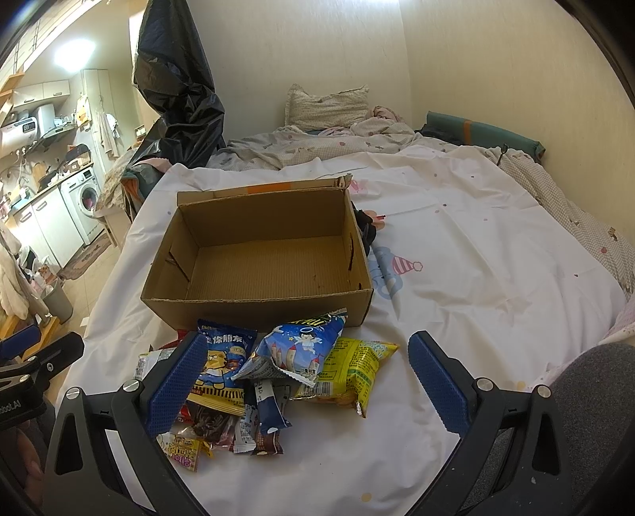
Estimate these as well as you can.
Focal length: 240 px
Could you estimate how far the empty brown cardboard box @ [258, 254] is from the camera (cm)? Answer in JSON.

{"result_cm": 41.6}

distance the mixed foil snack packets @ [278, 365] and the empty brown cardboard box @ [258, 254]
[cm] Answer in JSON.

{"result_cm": 24.0}

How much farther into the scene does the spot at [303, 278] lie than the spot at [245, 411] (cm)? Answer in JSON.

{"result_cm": 17.1}

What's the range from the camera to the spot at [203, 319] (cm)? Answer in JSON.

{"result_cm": 28.0}

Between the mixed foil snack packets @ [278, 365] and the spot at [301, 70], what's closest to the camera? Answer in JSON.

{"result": "mixed foil snack packets @ [278, 365]"}

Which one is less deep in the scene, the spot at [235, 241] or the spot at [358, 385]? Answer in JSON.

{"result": "spot at [358, 385]"}

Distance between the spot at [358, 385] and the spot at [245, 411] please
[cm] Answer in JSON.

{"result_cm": 11.7}

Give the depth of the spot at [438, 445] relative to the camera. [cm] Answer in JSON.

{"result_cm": 16.5}

